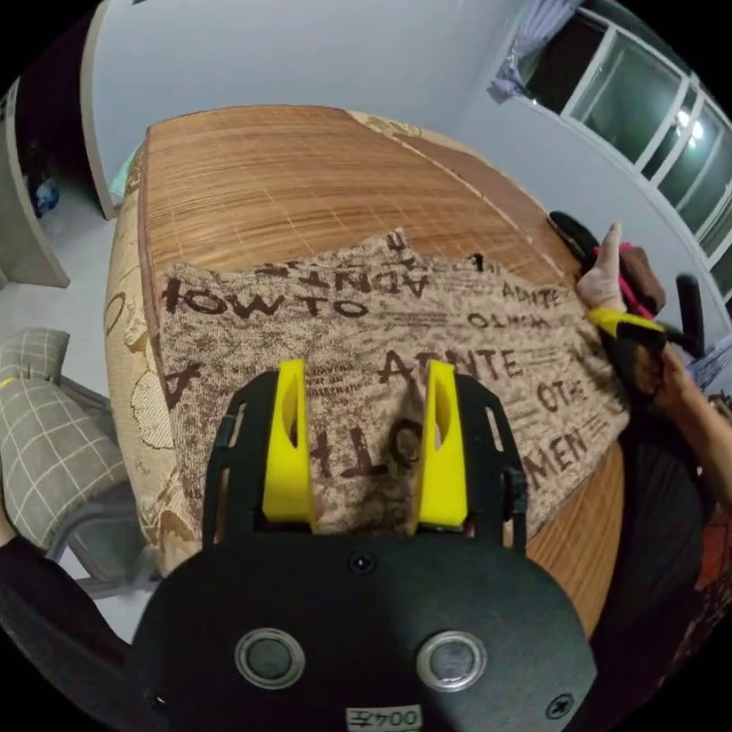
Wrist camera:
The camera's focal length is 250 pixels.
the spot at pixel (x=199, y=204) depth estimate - 317 millimeters
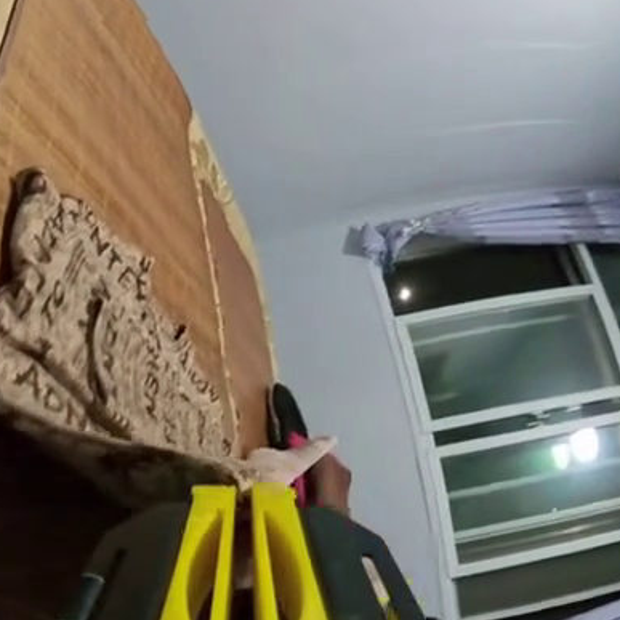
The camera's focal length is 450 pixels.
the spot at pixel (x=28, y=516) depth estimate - 344 millimeters
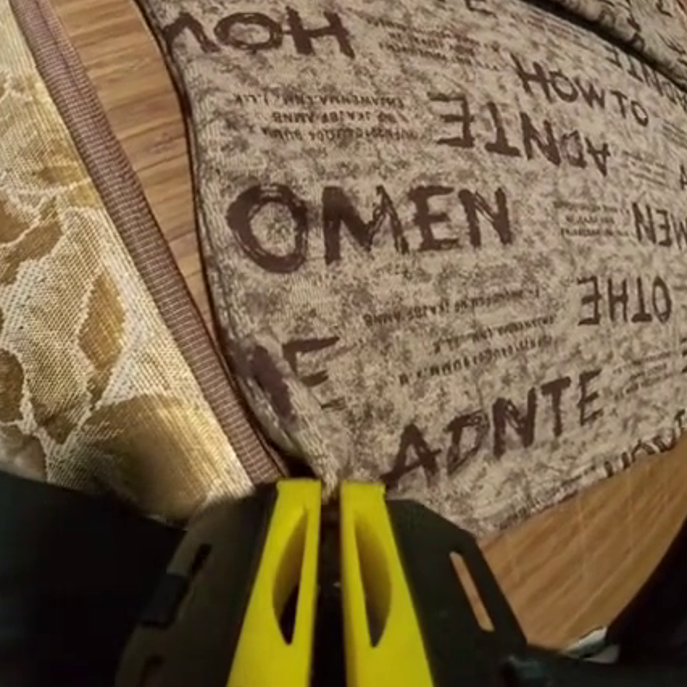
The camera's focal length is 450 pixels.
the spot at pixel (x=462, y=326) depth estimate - 280 millimeters
